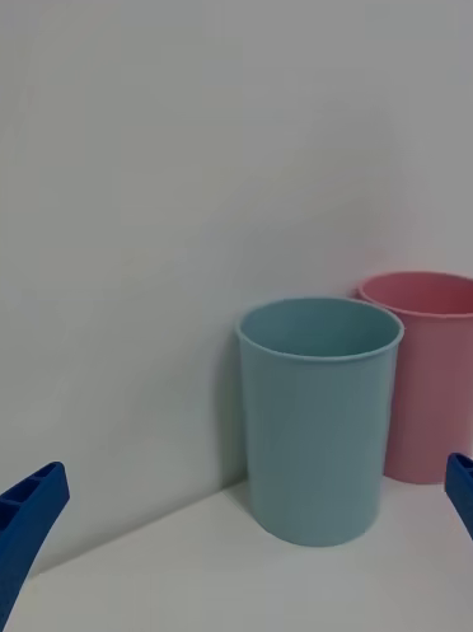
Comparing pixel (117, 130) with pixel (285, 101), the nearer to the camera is pixel (117, 130).
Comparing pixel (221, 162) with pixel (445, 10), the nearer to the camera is pixel (221, 162).
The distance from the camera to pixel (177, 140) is 18.1 inches.
